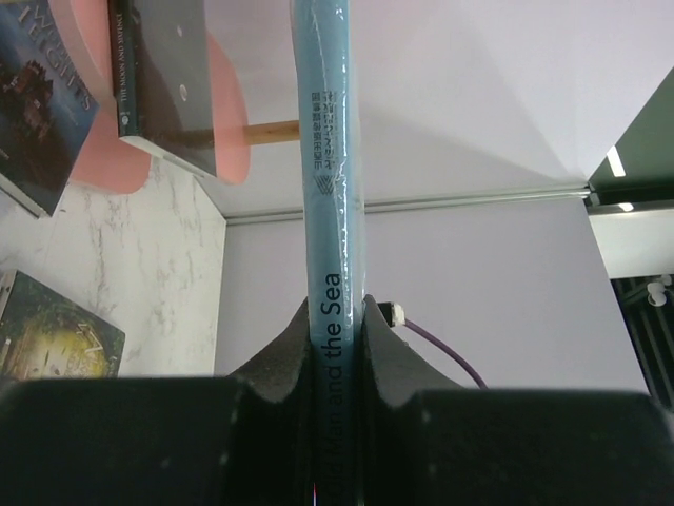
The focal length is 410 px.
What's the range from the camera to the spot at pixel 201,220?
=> 0.920 m.
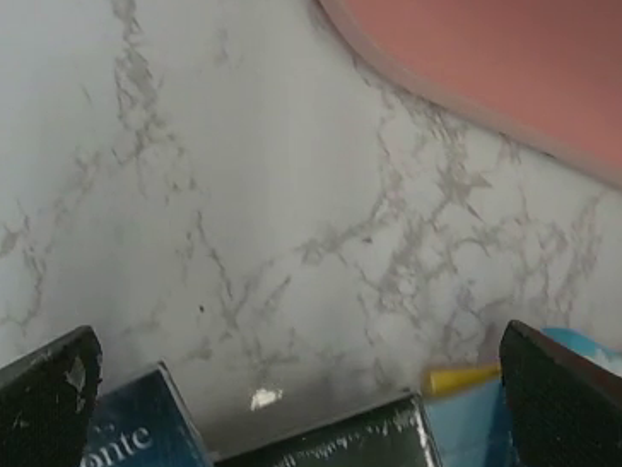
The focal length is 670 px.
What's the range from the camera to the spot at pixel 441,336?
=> 0.350 m.
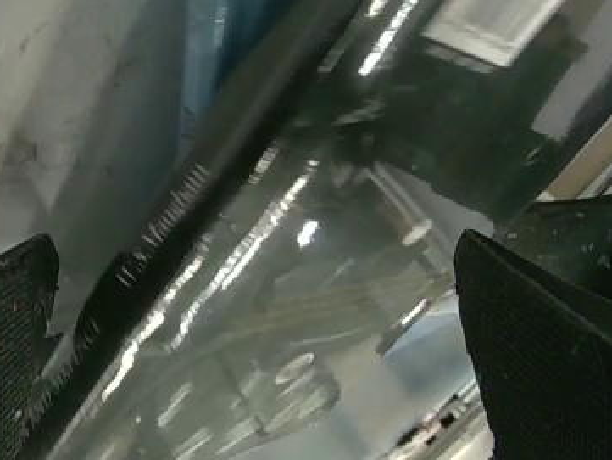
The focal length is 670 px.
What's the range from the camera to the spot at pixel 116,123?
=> 0.143 m.
